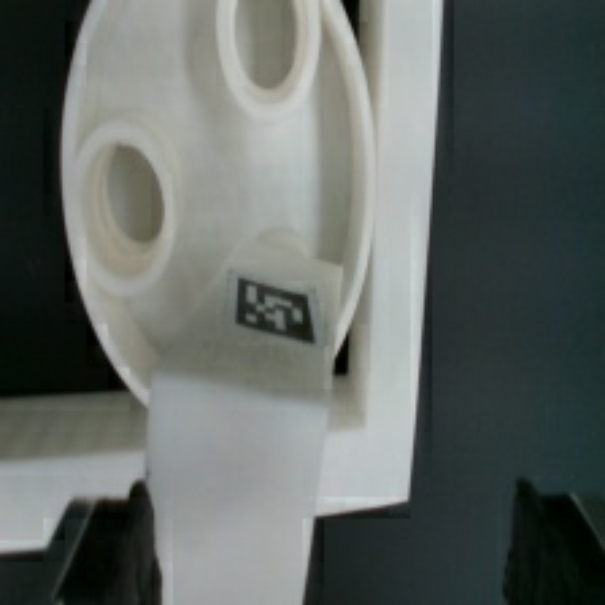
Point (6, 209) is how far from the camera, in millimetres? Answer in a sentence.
Point (6, 209) sits about 158 mm away.
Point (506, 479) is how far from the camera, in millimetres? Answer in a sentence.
Point (506, 479) sits about 215 mm away.
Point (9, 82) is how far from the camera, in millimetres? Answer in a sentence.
Point (9, 82) sits about 151 mm away.
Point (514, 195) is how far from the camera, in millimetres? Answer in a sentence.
Point (514, 195) sits about 189 mm away.
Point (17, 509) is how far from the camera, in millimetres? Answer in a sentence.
Point (17, 509) sits about 146 mm away.
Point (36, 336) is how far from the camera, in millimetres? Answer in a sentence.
Point (36, 336) sits about 166 mm away.
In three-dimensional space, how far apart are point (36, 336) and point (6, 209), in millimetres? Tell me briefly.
Somewhere around 29 mm.
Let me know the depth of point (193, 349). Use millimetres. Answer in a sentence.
The depth is 90 mm.
